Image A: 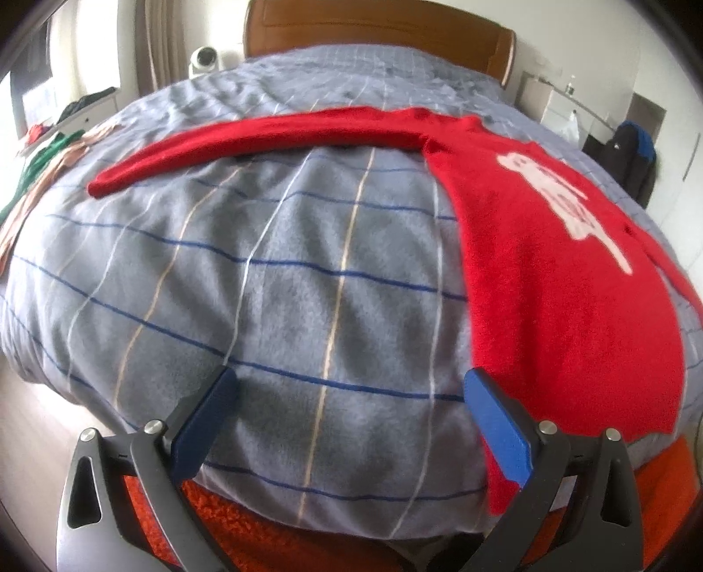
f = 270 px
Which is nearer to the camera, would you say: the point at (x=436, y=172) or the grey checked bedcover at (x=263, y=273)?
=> Weighing the point at (x=436, y=172) against the grey checked bedcover at (x=263, y=273) for camera distance, the nearer is the grey checked bedcover at (x=263, y=273).
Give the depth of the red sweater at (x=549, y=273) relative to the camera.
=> In camera coordinates, the red sweater at (x=549, y=273) has a depth of 13.7cm.
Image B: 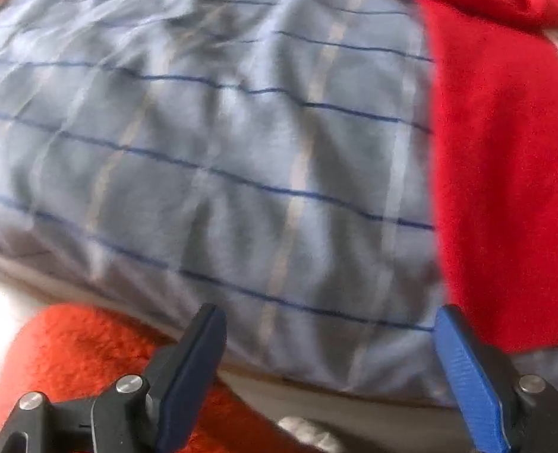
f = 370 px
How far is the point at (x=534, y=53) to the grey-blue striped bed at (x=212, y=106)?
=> Measured in 3D, the distance from the point at (x=534, y=53) to the grey-blue striped bed at (x=212, y=106) is 22.7cm.
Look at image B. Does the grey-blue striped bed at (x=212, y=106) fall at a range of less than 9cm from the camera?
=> No
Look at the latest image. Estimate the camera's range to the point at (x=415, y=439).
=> The image puts the point at (x=415, y=439) at a depth of 52.9cm.
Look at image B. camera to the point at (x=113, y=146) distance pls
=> The point at (x=113, y=146) is at a depth of 17.9cm.
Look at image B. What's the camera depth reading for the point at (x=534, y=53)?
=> From the lens, the point at (x=534, y=53) is about 19.5cm away.
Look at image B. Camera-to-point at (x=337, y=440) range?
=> Seen from the camera, the point at (x=337, y=440) lies at a depth of 53.2cm.
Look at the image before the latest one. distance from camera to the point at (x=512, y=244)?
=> Seen from the camera, the point at (x=512, y=244) lies at a depth of 14.4cm.
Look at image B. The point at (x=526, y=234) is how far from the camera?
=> In camera coordinates, the point at (x=526, y=234) has a depth of 15.4cm.
